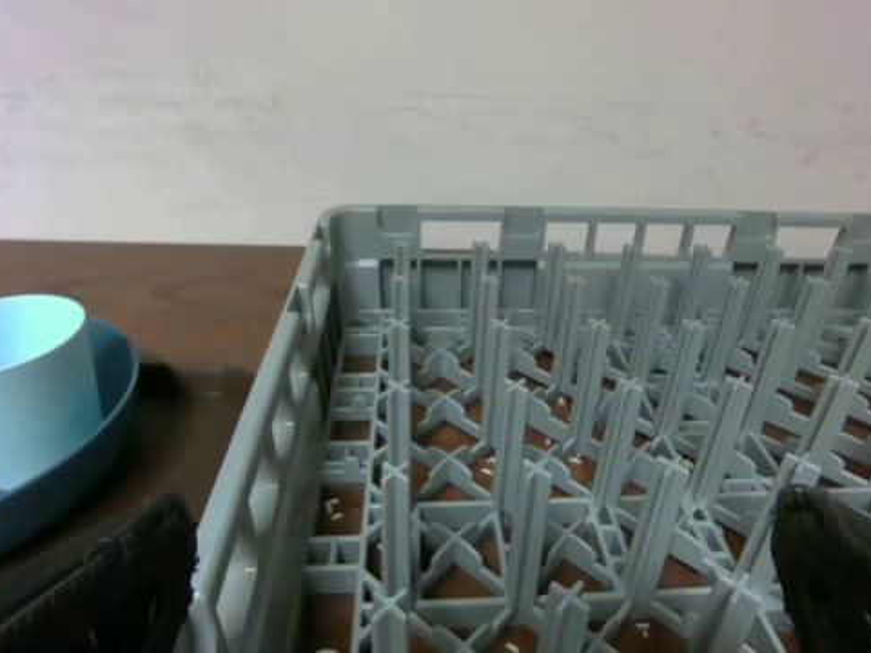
1. Suppose you drive the end effector forward by 200 millimeters. Would you still come up short of the light blue cup?
[A] Yes
[B] No
[B] No
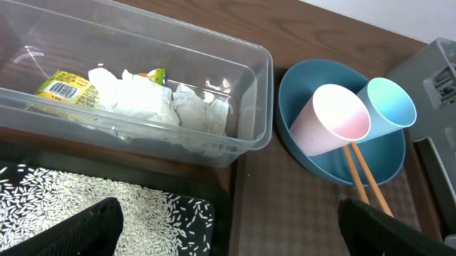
2. Suppose you drive the end effector forward by 99 millimeters. Would you still come up short of the light blue cup?
[A] Yes
[B] No
[A] Yes
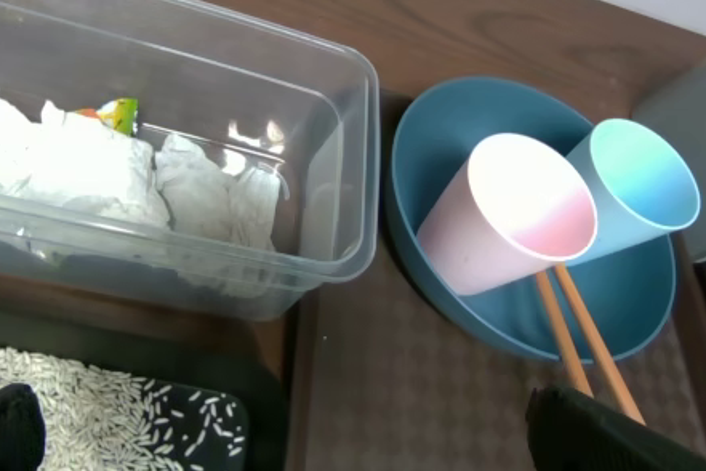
3. Suppose you drive the end effector forward by 100 millimeters. Would you still come up short of the blue plate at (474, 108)?
[A] No
[B] Yes
[B] Yes
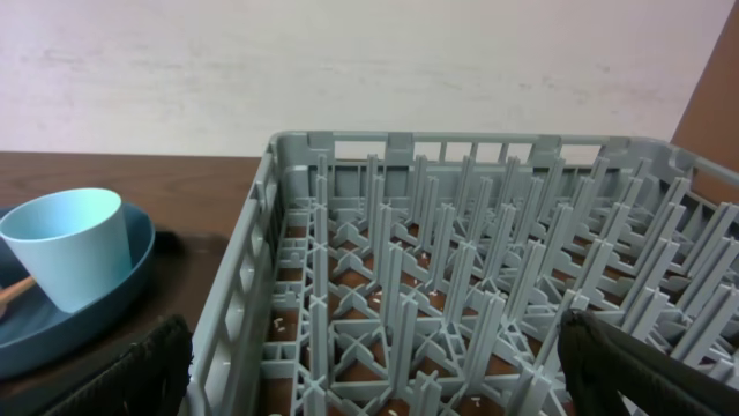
4. Suppose you drive the end effector forward by 370 millimeters. Would you still come up short of the light blue cup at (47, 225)?
[A] Yes
[B] No
[B] No
